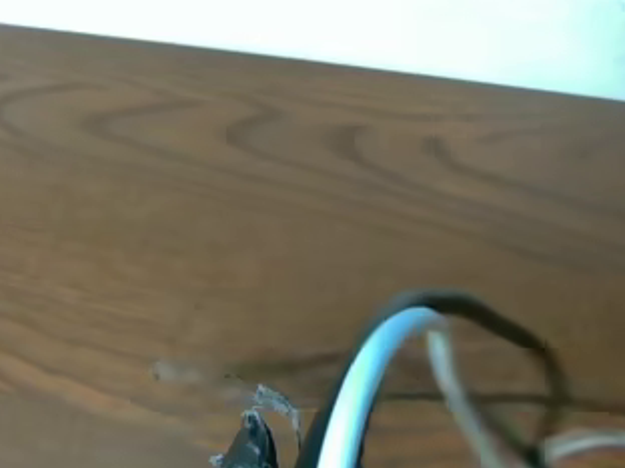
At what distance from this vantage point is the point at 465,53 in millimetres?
545

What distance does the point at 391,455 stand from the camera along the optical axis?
424 millimetres

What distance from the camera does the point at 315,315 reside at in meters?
0.478

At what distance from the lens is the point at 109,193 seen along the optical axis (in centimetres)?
55.1

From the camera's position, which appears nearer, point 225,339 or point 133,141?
point 225,339

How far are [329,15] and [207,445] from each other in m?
0.356

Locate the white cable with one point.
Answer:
[339, 423]

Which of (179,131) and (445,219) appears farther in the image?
(179,131)

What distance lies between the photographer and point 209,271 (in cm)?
50.5

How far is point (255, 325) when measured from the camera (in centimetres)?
47.8

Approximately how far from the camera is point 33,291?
512mm

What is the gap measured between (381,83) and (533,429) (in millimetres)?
314

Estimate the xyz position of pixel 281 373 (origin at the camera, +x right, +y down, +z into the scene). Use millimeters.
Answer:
(-23, 99, 459)

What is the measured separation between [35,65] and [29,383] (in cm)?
33.1

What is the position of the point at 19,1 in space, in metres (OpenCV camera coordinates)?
(-0.290, -0.230, 0.634)

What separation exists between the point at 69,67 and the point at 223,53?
0.155 metres

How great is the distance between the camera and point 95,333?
0.488 meters

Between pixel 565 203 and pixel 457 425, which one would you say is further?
pixel 565 203
